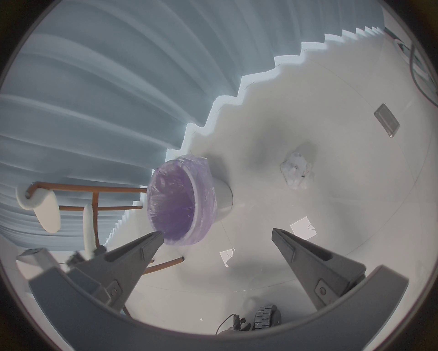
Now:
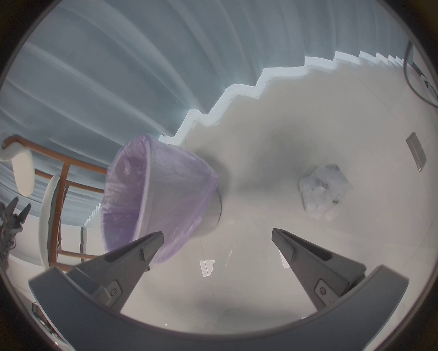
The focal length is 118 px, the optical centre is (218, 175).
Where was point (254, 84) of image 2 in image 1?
[235, 94]
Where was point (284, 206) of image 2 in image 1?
[274, 185]
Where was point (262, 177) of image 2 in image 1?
[255, 168]
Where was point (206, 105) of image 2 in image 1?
[200, 119]
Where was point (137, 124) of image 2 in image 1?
[147, 146]
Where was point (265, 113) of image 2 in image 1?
[249, 117]
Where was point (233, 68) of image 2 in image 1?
[216, 84]
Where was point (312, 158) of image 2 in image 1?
[288, 147]
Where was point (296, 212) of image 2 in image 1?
[283, 187]
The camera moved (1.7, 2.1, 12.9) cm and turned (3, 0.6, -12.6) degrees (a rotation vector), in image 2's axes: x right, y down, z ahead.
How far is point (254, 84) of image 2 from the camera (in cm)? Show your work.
Match in image 1: (235, 94)
Lens distortion: too large to triangulate
Estimated depth ≈ 36.9 cm
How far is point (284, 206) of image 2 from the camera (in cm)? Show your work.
Match in image 1: (274, 185)
Lens distortion: too large to triangulate
Estimated depth ≈ 25.6 cm
